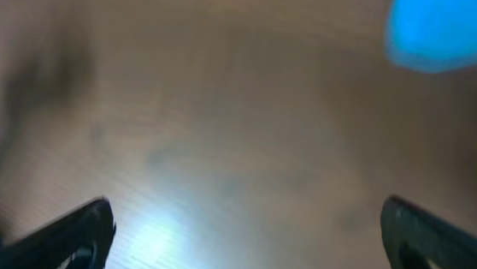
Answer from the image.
Relative to the gripper's current aim, how far over and up or down is the blue cloth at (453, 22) in centimeters? Digits only. Use signs: + is right and down.
(25.5, -3.7)
What is the projected distance from the fingertips to the blue cloth along the approach direction in centimeters? Digits only.
28.2
